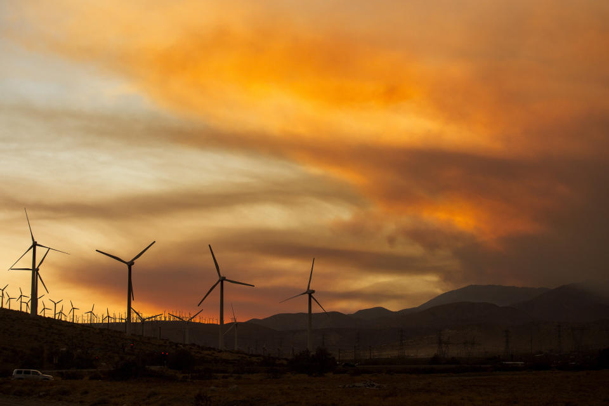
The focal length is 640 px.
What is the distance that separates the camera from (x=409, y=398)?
62.5m

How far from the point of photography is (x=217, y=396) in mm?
65562

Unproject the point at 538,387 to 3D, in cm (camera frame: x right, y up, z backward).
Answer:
(2903, -2289, -7969)

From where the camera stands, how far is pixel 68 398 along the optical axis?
6556cm

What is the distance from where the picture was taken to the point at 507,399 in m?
63.2

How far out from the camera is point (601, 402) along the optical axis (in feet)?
201

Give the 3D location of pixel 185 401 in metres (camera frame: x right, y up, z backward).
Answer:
(-11.46, -19.16, -61.81)

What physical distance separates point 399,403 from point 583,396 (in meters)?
22.7

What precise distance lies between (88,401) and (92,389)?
906cm

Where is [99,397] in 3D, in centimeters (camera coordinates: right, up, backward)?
(-2071, -1968, -6494)

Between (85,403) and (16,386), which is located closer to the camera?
(85,403)

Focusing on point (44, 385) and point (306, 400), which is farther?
point (44, 385)

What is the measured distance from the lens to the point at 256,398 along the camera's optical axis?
63.1m

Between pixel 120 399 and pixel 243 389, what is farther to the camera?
pixel 243 389

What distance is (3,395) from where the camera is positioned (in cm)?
6931

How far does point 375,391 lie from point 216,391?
18145 millimetres

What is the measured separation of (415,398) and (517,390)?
1915 centimetres

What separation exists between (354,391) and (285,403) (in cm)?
1661

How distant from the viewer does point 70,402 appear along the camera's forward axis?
6356 cm

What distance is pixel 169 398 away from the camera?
208 ft

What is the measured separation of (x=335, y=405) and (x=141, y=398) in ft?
67.4
